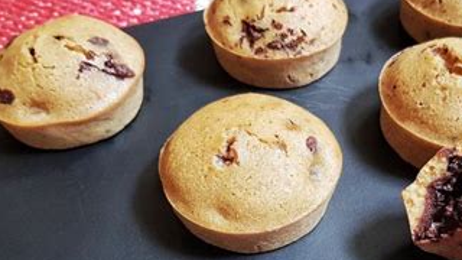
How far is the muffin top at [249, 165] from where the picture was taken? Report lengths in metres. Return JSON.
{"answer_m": 0.341}

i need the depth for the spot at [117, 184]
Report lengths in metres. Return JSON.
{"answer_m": 0.368}

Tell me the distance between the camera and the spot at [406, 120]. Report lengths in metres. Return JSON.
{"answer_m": 0.365}

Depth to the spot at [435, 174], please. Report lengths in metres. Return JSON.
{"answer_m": 0.336}

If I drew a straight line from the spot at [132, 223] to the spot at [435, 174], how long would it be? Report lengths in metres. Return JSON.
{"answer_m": 0.116}

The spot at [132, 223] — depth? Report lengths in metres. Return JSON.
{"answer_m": 0.356}

